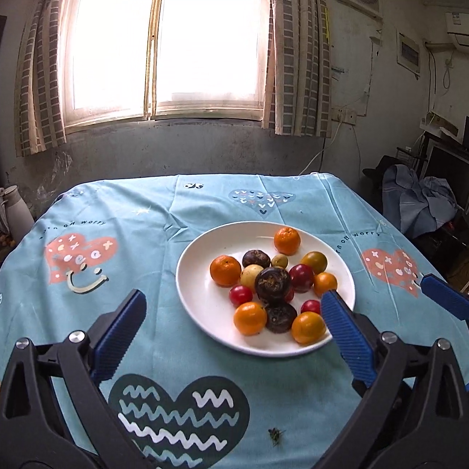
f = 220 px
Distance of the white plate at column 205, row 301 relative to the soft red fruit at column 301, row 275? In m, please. A string stretched from the soft red fruit at column 301, row 275 to the white plate at column 205, row 301 would measure 0.135 m.
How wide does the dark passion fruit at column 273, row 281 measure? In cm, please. The breadth of the dark passion fruit at column 273, row 281 is about 4.4 cm.
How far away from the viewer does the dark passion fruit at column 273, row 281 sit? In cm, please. The distance between the lens and the dark passion fruit at column 273, row 281 is 25.8 cm.
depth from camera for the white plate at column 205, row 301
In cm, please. The depth of the white plate at column 205, row 301 is 28.2 cm.
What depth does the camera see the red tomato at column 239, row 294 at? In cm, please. Relative to the camera, the red tomato at column 239, row 294 sits at a depth of 27.1 cm.
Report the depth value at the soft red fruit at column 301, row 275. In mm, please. Relative to the camera, the soft red fruit at column 301, row 275 sits at a depth of 292 mm.
